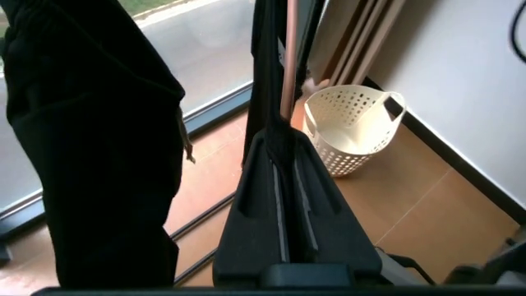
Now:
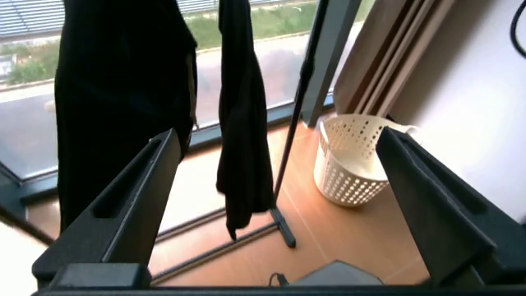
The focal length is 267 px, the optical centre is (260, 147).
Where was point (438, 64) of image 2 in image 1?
[413, 21]
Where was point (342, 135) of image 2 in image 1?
[324, 107]
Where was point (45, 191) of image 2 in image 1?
[21, 225]
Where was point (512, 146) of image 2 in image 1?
[487, 97]
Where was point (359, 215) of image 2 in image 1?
[349, 182]
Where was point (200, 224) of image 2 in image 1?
[199, 226]
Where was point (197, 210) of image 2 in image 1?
[192, 211]
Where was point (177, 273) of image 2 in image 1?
[188, 279]
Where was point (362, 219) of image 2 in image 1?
[353, 185]
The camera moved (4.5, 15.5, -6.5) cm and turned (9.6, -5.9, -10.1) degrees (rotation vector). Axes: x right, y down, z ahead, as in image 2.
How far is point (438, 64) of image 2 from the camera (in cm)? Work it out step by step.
In image 1: (413, 21)
Lens distortion: small
With the camera's turn undone = (413, 21) rotated by (-9.6, 5.9, 10.1) degrees = (459, 96)
Disparity in y = 96 - 64 = 32 px
Pixels from centre = 96 - 147 = -51 px
Depth = (focal length * move down - pixels from centre * move ahead) / disparity = (267 * 15.5 - (-51) * (-6.5)) / 32 = (4138.5 - 331.5) / 32 = 3807 / 32 = 119.0 cm
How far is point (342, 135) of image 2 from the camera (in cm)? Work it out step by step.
In image 1: (324, 107)
Lens distortion: small
With the camera's turn undone = (324, 107) rotated by (-9.6, 5.9, 10.1) degrees = (356, 166)
Disparity in y = 166 - 135 = 31 px
Pixels from centre = 166 - 147 = 19 px
Depth = (focal length * move down - pixels from centre * move ahead) / disparity = (267 * 15.5 - 19 * (-6.5)) / 31 = (4138.5 - (-123.5)) / 31 = 4262 / 31 = 137.5 cm
